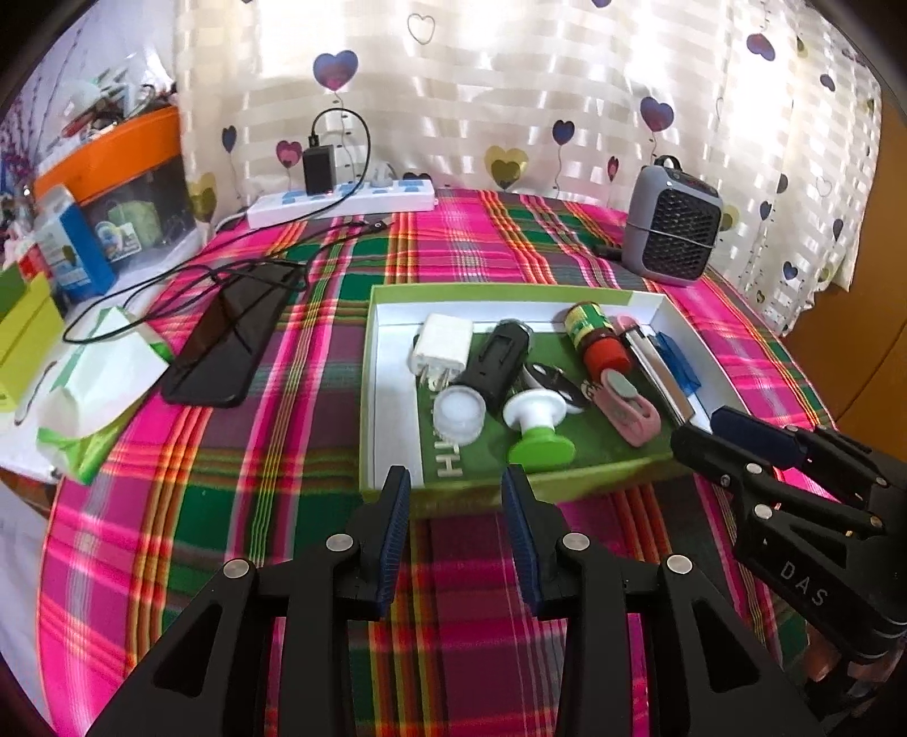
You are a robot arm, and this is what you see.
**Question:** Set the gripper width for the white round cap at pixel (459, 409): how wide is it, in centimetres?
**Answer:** 2.7 cm.

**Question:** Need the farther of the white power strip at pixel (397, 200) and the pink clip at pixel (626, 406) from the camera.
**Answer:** The white power strip.

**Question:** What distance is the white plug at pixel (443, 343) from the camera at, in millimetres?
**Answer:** 209 mm.

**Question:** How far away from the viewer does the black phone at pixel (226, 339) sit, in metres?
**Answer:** 0.219 m.

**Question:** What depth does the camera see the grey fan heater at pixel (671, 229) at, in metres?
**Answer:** 0.285 m.

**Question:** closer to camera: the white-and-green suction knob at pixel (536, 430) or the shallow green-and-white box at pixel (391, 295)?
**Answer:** The white-and-green suction knob.

